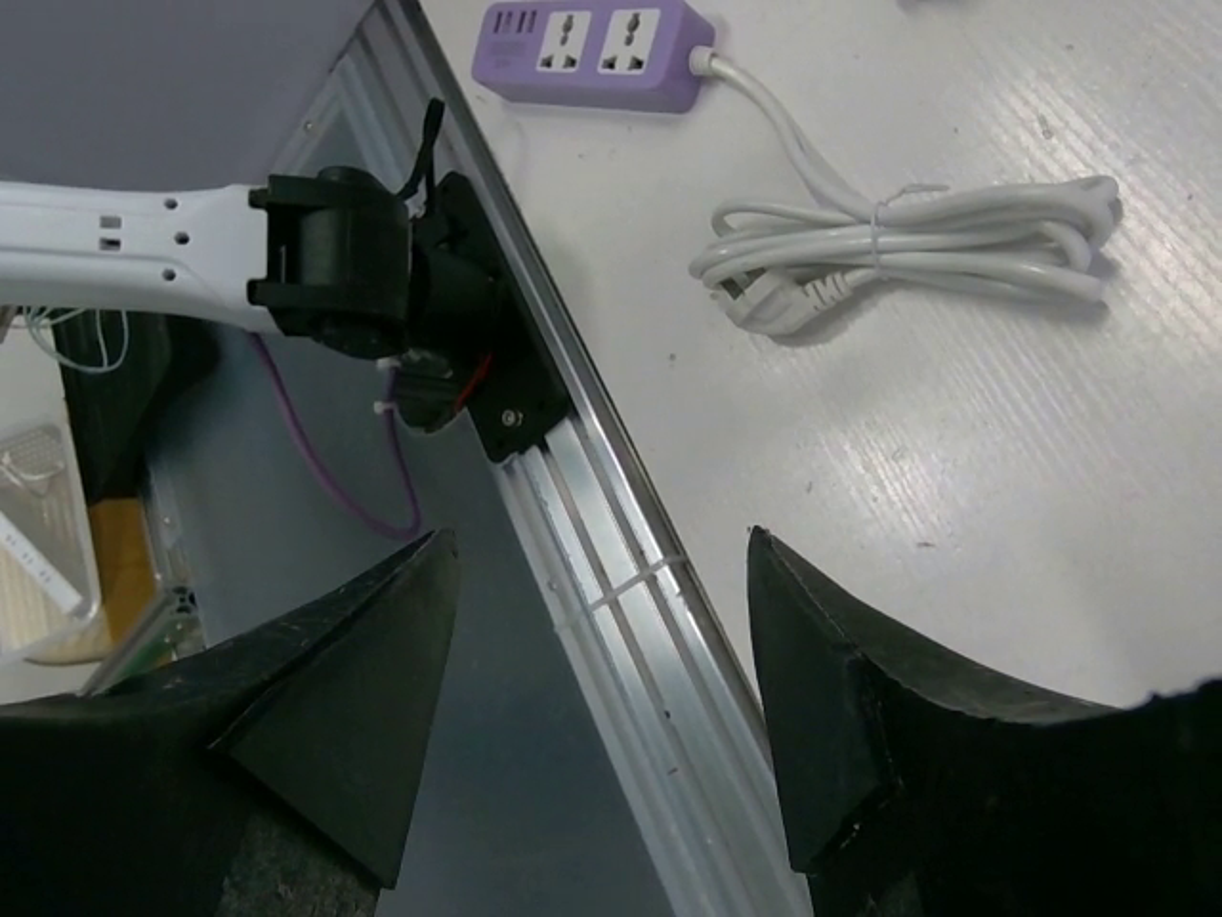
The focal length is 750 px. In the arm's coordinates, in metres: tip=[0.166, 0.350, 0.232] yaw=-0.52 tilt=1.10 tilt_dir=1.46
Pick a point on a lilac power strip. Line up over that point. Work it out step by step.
Lilac power strip: pixel (592, 56)
Spot straight below the gripper: (932, 534)
Error right in the image ≈ -0.161 m
Error up in the image ≈ 0.261 m
Image right, in the arm's axes = (cos(yaw), sin(yaw)) = (cos(-0.52), sin(-0.52)) = (0.868, -0.497)
Image up, in the arm's axes = (-sin(yaw), cos(yaw)) = (0.497, 0.868)
Move = error right * image right + error up * image up = -0.161 * (0.868, -0.497) + 0.261 * (0.497, 0.868) = (-0.010, 0.307) m
Target = tip + move = (0.166, 0.350) + (-0.010, 0.307) = (0.156, 0.657) m
Distance to move = sqrt((-0.010)^2 + 0.307^2) = 0.307 m
Lined up before moving (within 0.02 m)? 0.307 >= 0.02, so no
